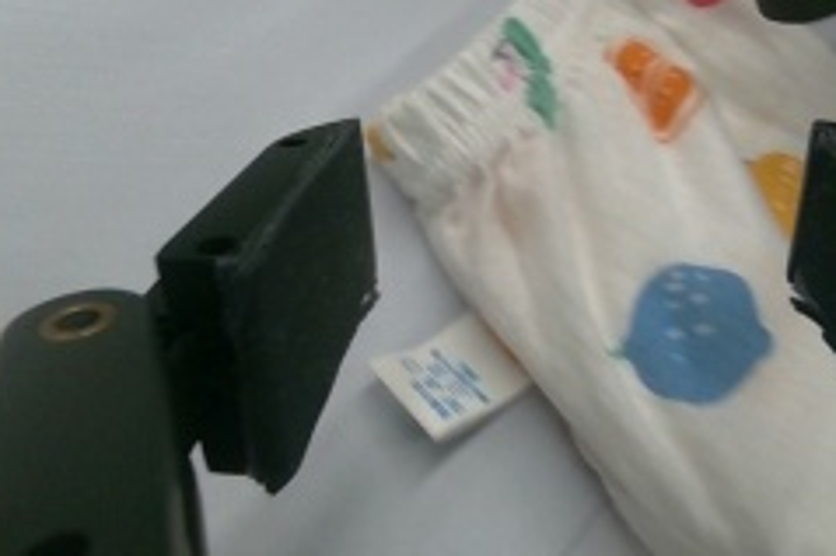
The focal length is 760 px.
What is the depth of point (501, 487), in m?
0.149
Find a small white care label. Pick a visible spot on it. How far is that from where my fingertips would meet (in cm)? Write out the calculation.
Where the fingertips would meet: pixel (560, 215), depth ≈ 10.8 cm
Small white care label: pixel (445, 386), depth ≈ 15.3 cm
Ahead = object depth - fingertip depth = 15.3 - 10.8 = 4.5 cm
Right of the fingertips ≈ -2.1 cm
Down from the fingertips ≈ 3.2 cm
Distance = √(ahead² + right² + down²) = √(4.5² + (-2.1)² + 3.2²) = 5.9 cm
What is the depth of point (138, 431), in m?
0.059
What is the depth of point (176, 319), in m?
0.074
